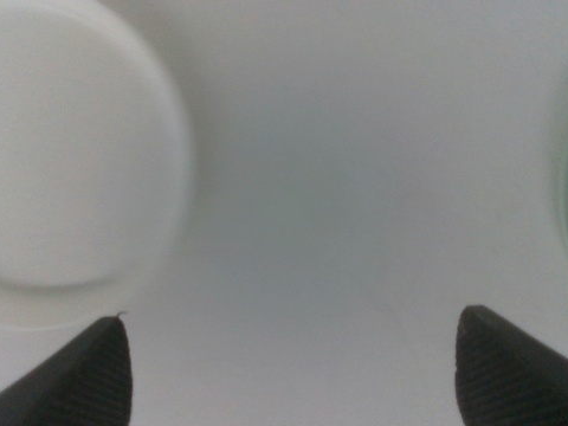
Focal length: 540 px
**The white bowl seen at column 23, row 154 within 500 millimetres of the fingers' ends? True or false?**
True.

